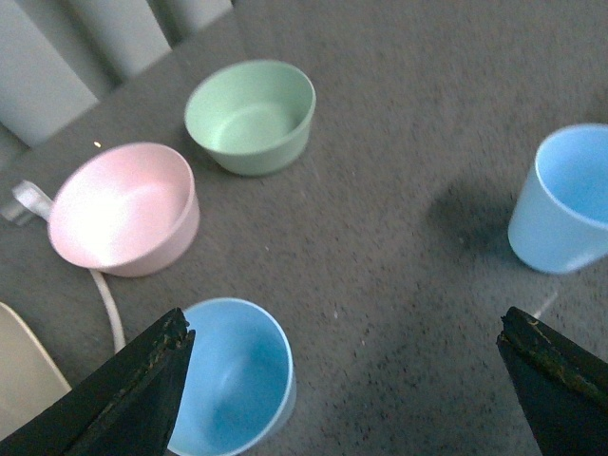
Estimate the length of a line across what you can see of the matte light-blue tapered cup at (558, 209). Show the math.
True size ~ 9.7 cm
Edges: (558, 130), (558, 273)
Size in the image = 273 - 130 = 143 px
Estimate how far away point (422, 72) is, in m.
0.39
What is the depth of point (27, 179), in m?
0.40
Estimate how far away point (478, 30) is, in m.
0.41
